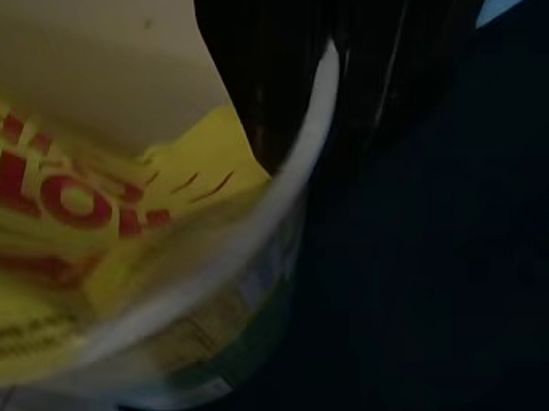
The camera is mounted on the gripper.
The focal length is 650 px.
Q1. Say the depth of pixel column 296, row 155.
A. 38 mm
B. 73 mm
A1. B.

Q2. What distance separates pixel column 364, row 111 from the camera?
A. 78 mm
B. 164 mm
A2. A.

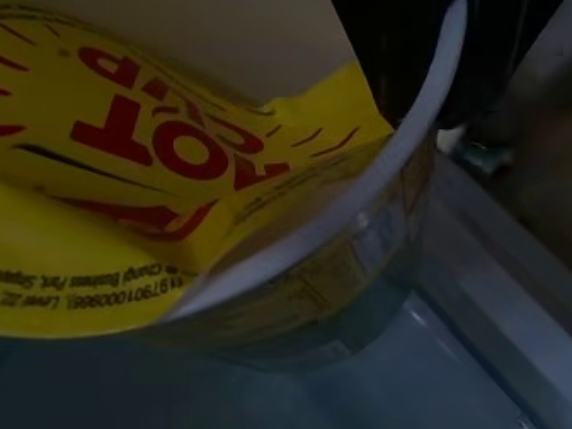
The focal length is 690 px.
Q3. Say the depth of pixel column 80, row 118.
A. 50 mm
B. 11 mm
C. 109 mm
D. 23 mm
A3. C.

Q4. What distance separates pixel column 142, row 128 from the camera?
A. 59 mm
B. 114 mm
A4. B.

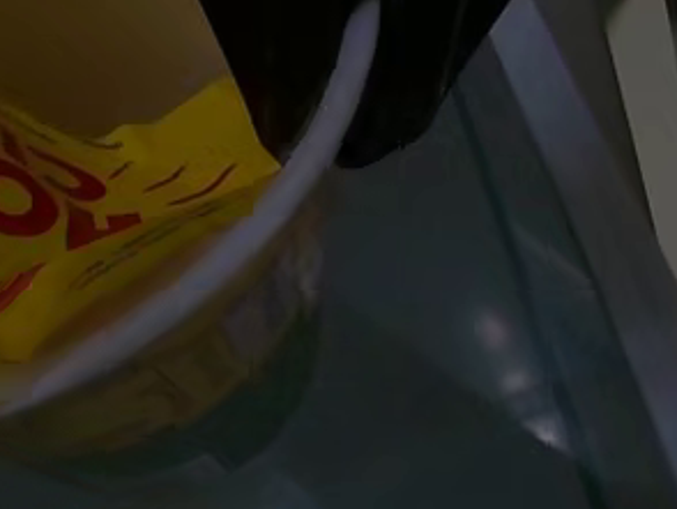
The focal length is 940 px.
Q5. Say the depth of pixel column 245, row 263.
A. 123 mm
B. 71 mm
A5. B.

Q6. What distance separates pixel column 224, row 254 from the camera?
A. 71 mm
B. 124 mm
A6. A.

